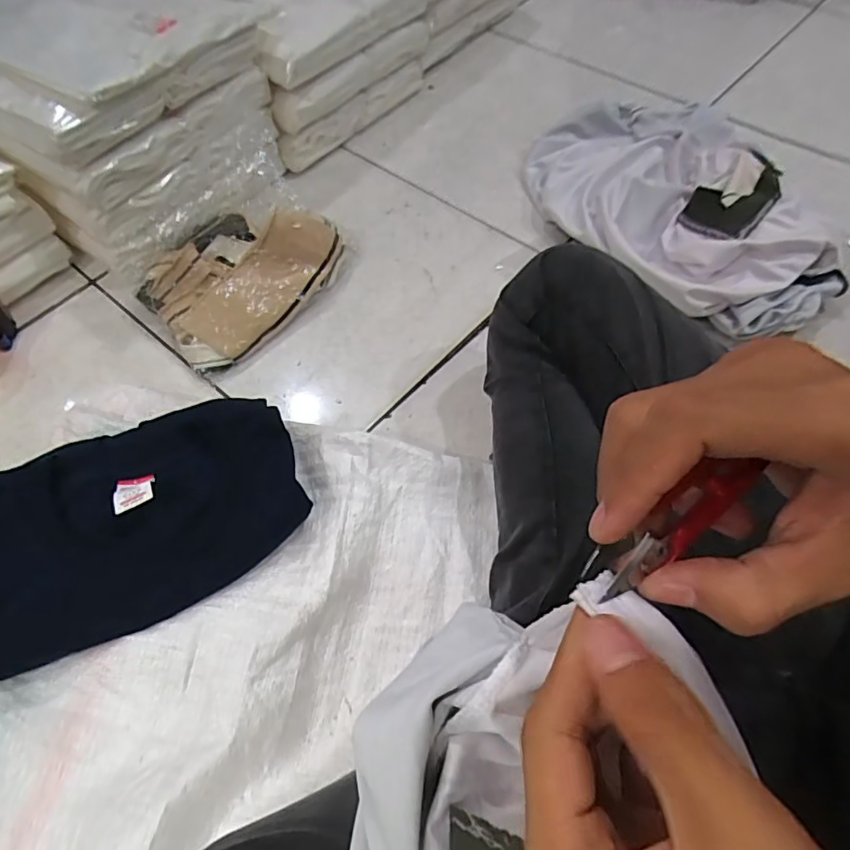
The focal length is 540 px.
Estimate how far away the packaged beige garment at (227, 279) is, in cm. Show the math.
Edge pixels: (175, 349), (337, 228)
Real span: about 22.7 cm
Span in pixels = sqrt((337 - 175)^2 + (349 - 228)^2) = 202 px
Distance from the camera = focal length * real span / span in pixels = 540 * 22.7 / 202 = 60.7 cm
